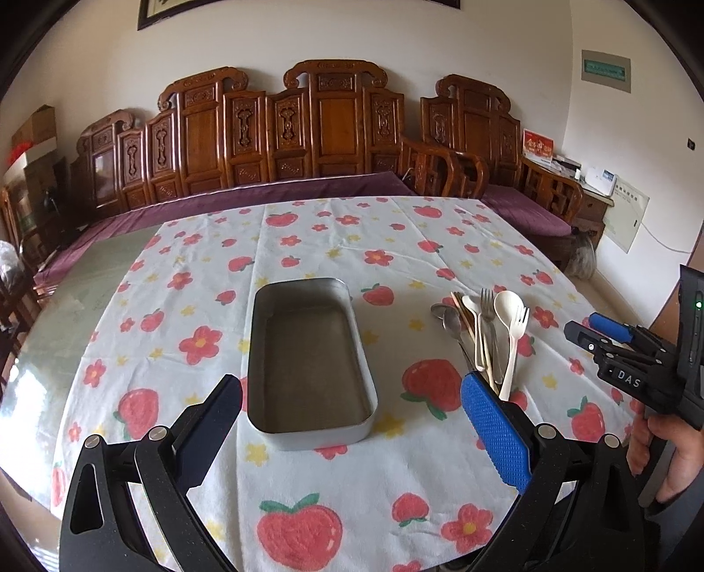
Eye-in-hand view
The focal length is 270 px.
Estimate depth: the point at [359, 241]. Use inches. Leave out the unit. 21
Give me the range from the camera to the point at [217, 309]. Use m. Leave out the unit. 0.39
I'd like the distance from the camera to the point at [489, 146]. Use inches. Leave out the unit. 49
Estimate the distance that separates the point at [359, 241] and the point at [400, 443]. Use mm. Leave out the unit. 397
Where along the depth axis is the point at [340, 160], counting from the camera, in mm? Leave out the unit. 1227
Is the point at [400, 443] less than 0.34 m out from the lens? yep
